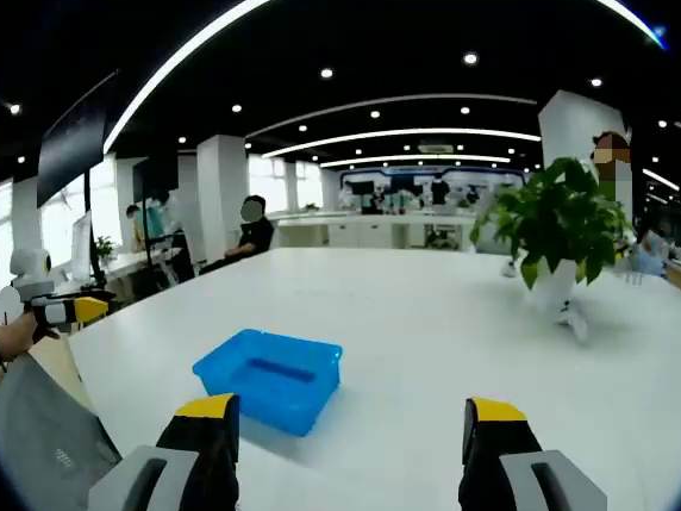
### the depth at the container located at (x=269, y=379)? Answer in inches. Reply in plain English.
In camera coordinates, the container located at (x=269, y=379) has a depth of 12 inches.

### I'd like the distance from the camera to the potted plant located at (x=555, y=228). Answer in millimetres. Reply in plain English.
The distance between the lens and the potted plant located at (x=555, y=228) is 335 millimetres.

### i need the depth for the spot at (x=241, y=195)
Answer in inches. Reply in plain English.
Seen from the camera, the spot at (x=241, y=195) lies at a depth of 162 inches.

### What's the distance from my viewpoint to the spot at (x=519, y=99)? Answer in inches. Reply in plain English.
From where the picture was taken, the spot at (x=519, y=99) is about 99 inches away.

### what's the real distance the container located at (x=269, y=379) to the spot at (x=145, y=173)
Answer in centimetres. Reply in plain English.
Measured point to point, the container located at (x=269, y=379) and the spot at (x=145, y=173) are 203 centimetres apart.

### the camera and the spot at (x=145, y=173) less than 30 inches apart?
No

